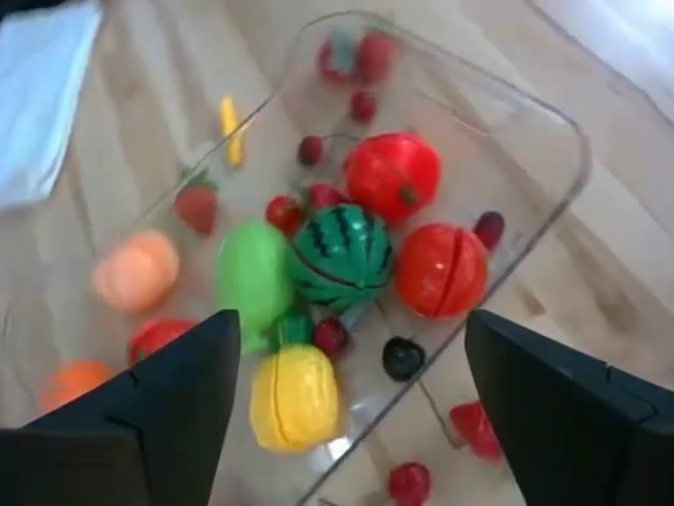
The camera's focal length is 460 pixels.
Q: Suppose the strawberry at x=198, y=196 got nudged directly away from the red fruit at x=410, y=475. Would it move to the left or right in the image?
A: left
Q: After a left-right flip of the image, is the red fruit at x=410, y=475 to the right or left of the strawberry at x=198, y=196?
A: left
